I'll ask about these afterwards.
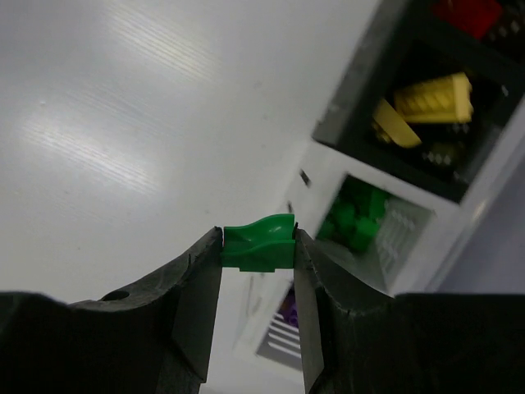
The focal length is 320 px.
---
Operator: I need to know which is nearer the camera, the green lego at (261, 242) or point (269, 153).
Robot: The green lego at (261, 242)
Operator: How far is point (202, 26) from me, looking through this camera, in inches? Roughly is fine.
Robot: 13 inches
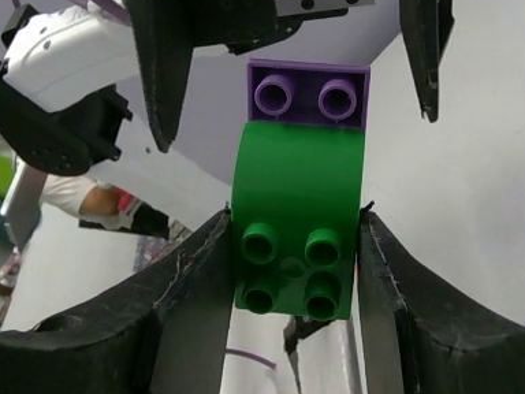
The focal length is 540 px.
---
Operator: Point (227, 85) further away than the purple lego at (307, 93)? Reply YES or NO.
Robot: YES
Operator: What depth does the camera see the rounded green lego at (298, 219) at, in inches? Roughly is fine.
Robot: 5 inches
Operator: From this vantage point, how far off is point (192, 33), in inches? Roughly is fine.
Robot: 9 inches
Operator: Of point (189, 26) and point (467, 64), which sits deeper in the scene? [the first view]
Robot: Point (189, 26)
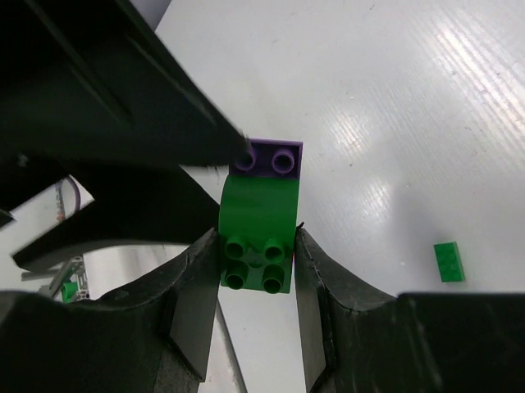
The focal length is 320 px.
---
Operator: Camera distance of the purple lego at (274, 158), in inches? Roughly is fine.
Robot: 5 inches
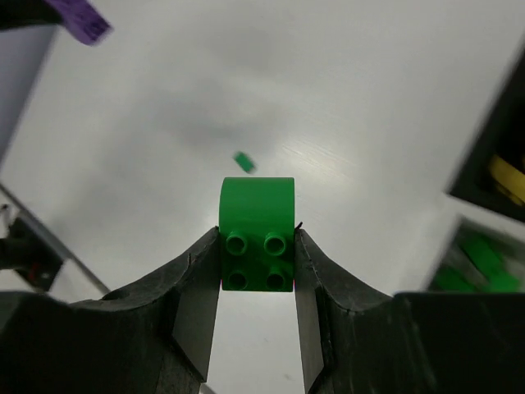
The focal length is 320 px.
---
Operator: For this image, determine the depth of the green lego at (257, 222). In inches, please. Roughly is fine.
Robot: 5 inches
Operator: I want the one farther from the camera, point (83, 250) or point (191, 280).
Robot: Point (83, 250)
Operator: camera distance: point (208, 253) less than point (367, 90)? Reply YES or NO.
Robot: YES
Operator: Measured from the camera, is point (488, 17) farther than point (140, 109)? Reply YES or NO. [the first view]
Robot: NO
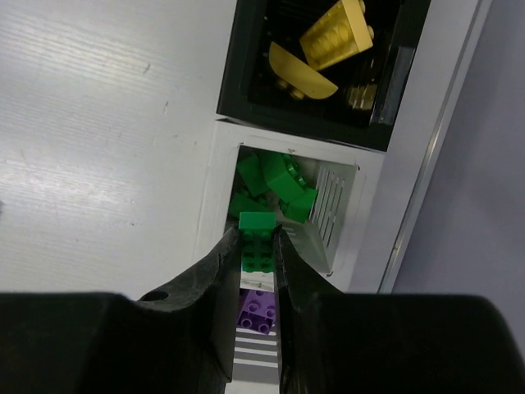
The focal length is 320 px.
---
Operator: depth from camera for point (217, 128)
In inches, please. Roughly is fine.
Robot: 7 inches
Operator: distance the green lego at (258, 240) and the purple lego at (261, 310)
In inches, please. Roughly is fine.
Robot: 6 inches
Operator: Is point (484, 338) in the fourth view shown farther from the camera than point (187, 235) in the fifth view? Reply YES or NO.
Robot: NO
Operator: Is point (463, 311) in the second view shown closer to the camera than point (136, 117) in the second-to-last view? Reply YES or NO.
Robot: YES
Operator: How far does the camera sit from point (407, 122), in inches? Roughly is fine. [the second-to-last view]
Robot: 16 inches
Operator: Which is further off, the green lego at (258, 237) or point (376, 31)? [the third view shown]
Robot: Point (376, 31)
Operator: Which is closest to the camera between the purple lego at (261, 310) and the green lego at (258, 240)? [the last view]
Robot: The green lego
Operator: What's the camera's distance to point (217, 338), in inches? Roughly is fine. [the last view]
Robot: 3 inches
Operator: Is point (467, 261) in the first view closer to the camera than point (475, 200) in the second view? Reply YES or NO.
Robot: YES
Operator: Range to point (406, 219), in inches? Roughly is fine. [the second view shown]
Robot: 24 inches
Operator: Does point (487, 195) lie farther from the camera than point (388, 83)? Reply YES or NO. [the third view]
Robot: NO
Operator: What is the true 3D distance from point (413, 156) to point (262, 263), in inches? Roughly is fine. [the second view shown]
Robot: 21 inches
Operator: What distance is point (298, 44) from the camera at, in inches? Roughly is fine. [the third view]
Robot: 15 inches
